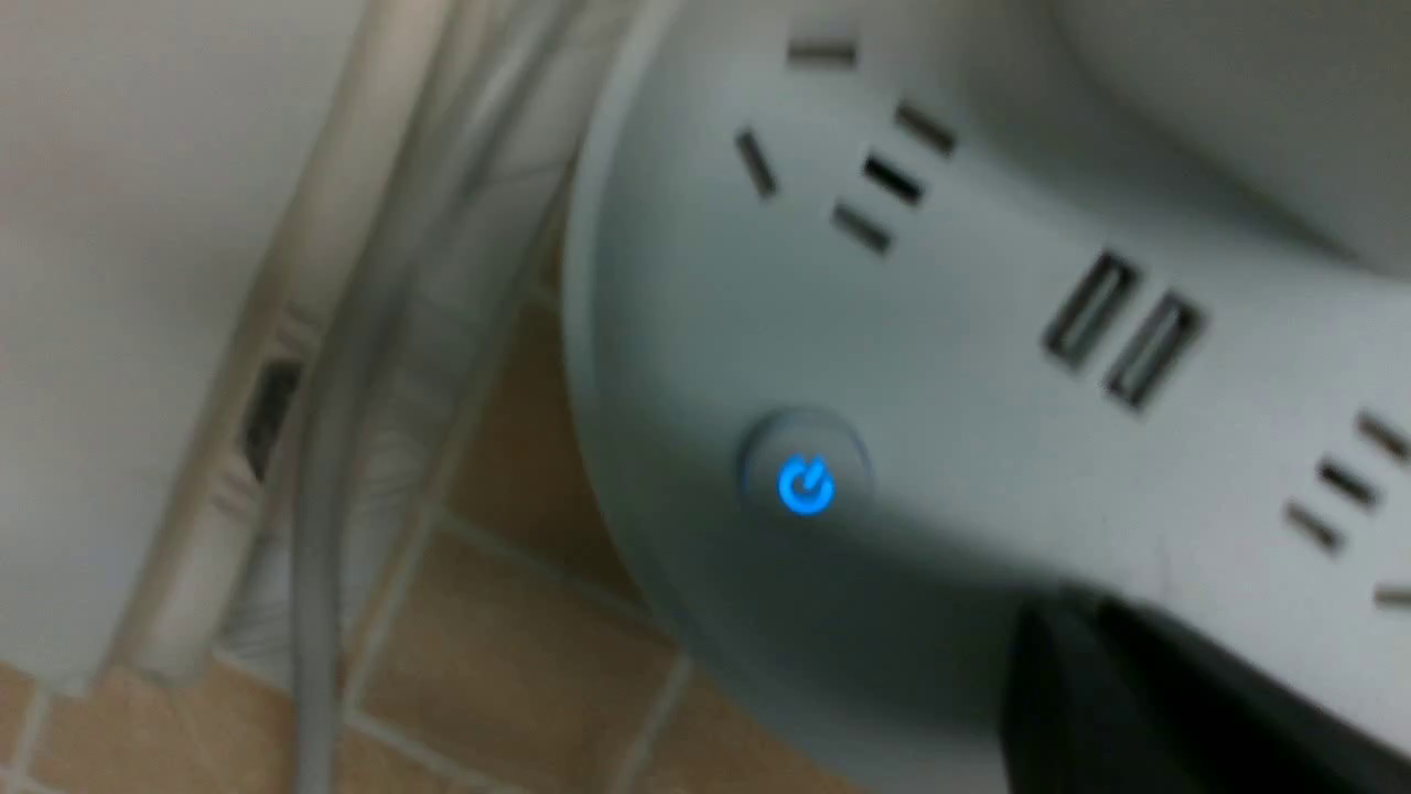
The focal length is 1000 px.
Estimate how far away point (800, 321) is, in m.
0.121
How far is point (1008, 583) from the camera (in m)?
0.124
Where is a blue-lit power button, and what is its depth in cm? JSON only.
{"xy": [806, 467], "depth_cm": 12.2}
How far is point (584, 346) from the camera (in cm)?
12.8
